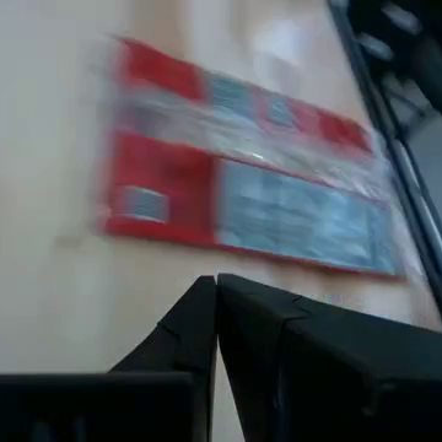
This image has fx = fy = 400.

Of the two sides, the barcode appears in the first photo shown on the left.
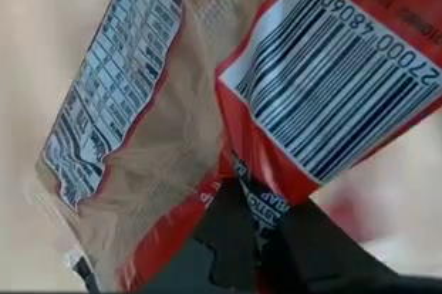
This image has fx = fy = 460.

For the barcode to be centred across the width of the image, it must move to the left.
